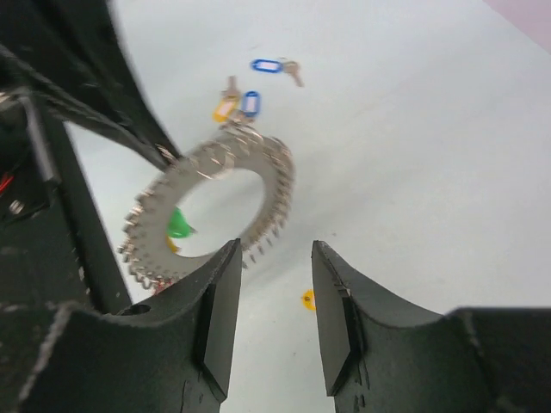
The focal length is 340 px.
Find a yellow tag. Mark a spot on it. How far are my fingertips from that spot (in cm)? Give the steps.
Where the fingertips would meet: pixel (276, 246), depth ≈ 14.9 cm
Yellow tag: pixel (226, 107), depth ≈ 49.6 cm
Forward = object depth − fingertip depth = 49.6 − 14.9 = 34.7 cm
Right of the fingertips ≈ -7.6 cm
Down from the fingertips ≈ -16.7 cm
Distance = √(forward² + right² + down²) = √(34.7² + (-7.6)² + (-16.7)²) = 39.3 cm
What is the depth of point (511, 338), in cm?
3.2
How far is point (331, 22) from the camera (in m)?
0.561
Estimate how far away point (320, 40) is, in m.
0.547
